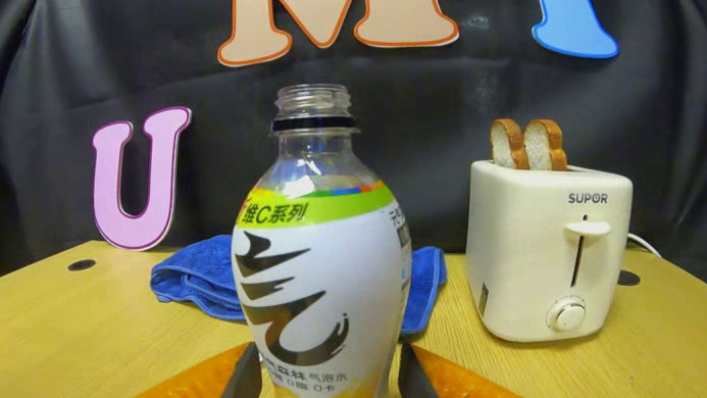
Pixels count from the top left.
[request] Please report the distance between the lens and the toaster at 549,251. Use millimetres. Reply in plain English.
[reply] Measured from the camera, the toaster at 549,251 is 226 mm away.
[request] Say the depth of the blue towel at 192,271. Use millimetres. Reply in plain English.
[reply] From the viewpoint of this photo, the blue towel at 192,271 is 370 mm away.
[request] What depth would a depth sensor at the camera report for the spot at pixel 445,132, in millimetres? Reply in plain English.
[reply] The camera's distance to the spot at pixel 445,132 comes out to 471 mm.
[request] Between the spot at pixel 238,165 and the spot at pixel 66,316, which is at greater depth? Reply in plain English.
[reply] Looking at the spot at pixel 238,165 and the spot at pixel 66,316, the one further back is the spot at pixel 238,165.
